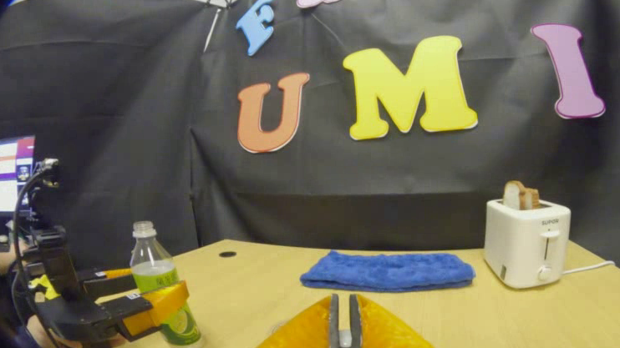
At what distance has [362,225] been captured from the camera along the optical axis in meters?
0.71

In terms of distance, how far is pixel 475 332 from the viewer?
0.843ft

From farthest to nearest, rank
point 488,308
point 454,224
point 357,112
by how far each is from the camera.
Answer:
point 357,112, point 454,224, point 488,308

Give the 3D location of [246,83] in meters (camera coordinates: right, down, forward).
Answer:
(-0.266, -0.409, 1.017)

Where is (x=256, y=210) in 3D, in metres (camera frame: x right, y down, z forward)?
(-0.187, 0.141, 0.906)

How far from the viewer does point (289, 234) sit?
837 millimetres

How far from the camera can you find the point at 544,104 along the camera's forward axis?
1.419 feet

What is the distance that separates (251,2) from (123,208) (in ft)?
4.03

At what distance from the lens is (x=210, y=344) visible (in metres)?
0.30

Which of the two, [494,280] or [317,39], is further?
[317,39]

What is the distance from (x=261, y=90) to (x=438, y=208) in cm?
75.1

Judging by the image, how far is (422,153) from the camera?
2.076ft

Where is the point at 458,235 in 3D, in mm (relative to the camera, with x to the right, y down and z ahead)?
(370, 179, 592)

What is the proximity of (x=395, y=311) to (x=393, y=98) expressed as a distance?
58.8 centimetres

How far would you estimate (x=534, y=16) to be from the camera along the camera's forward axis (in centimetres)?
41.0

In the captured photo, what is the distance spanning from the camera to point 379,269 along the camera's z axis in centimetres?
52.2

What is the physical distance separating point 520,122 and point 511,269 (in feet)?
1.27

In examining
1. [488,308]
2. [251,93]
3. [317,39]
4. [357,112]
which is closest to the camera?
[488,308]

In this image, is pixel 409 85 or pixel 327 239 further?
pixel 327 239

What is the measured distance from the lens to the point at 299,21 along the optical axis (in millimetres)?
908

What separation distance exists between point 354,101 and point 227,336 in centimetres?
71.3

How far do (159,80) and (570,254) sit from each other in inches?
63.21

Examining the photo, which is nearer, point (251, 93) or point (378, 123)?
point (378, 123)
